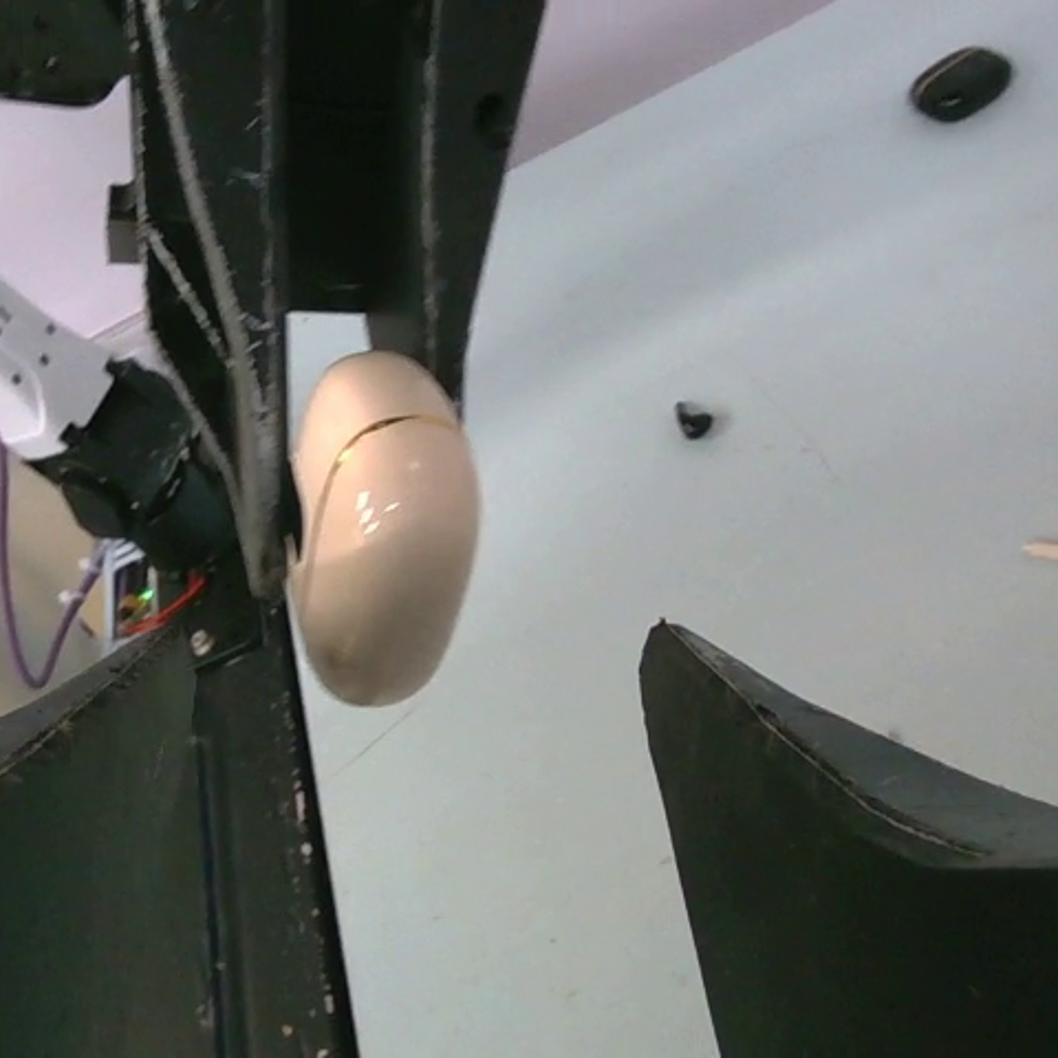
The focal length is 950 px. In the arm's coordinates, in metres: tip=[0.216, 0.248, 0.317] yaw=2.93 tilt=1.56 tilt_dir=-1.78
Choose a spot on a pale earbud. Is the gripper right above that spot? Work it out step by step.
Pale earbud: pixel (382, 452)
Going straight down, the gripper lands at: (416, 642)
Offset right in the image ≈ 0.008 m (measured parallel to the ground, though from here the point appears left of the landing spot)
Offset up in the image ≈ 0.009 m
Image right, in the arm's axes = (cos(yaw), sin(yaw)) = (cos(2.93), sin(2.93)) = (-0.978, 0.210)
Image up, in the arm's axes = (-sin(yaw), cos(yaw)) = (-0.210, -0.978)
Move = offset right × image right + offset up × image up = 0.008 × (-0.978, 0.210) + 0.009 × (-0.210, -0.978) = (-0.010, -0.007) m
New position = tip + move = (0.216, 0.248) + (-0.010, -0.007) = (0.206, 0.241) m
Length of the move = √((-0.010)² + (-0.007)²) = 0.012 m
Lined up (within 0.02 m)? 0.012 < 0.02, so yes
